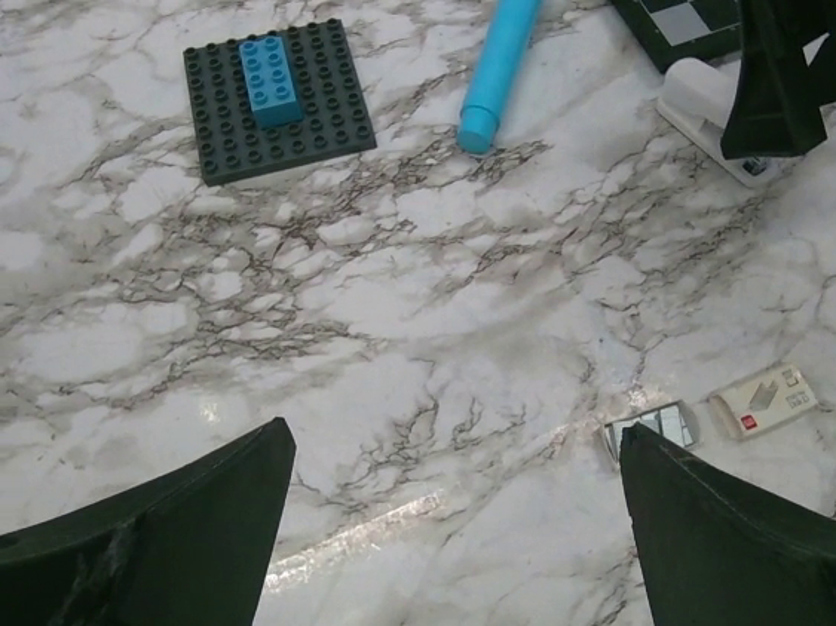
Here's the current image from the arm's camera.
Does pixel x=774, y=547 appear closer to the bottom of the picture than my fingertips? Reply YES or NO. YES.
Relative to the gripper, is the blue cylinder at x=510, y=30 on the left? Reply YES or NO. NO
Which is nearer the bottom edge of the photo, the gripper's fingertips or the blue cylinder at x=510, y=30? The gripper's fingertips are closer to the bottom edge than the blue cylinder at x=510, y=30.
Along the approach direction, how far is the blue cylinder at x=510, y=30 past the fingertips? 389 millimetres in the pointing direction.
